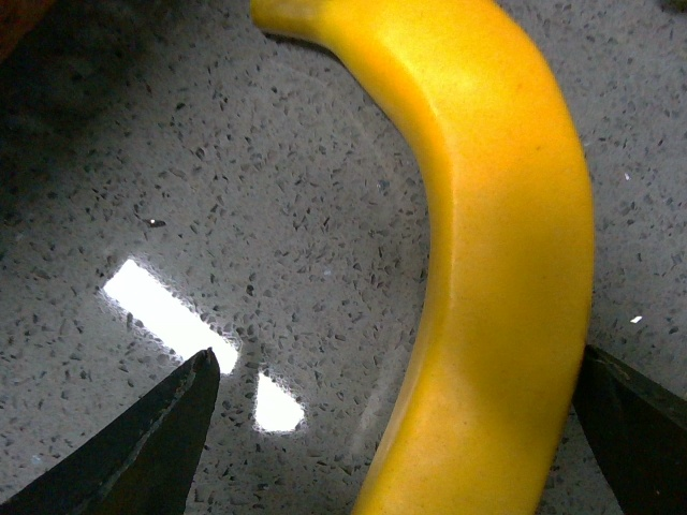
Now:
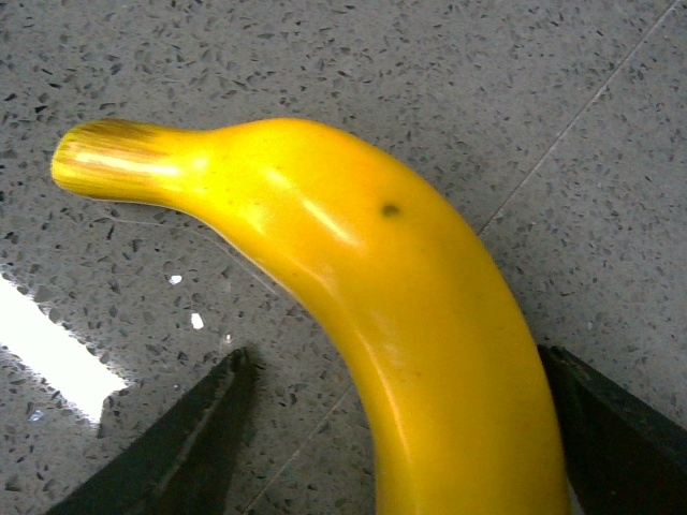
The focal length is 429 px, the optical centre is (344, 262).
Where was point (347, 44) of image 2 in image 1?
out of view
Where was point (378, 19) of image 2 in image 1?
out of view
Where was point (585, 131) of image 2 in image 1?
out of view
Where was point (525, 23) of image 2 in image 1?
out of view
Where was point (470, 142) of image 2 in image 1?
out of view
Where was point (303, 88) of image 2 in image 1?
out of view
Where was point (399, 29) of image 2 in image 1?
out of view
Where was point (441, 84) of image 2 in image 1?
out of view
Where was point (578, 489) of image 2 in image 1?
on the gripper
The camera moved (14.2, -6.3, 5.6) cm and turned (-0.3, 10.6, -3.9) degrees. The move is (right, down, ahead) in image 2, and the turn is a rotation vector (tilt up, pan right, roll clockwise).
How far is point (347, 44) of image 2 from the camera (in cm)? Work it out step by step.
Match in image 1: out of view, so can't triangulate
Depth ≈ 11.8 cm
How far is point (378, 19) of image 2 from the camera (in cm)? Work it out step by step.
Match in image 1: out of view, so can't triangulate
Depth ≈ 12.1 cm
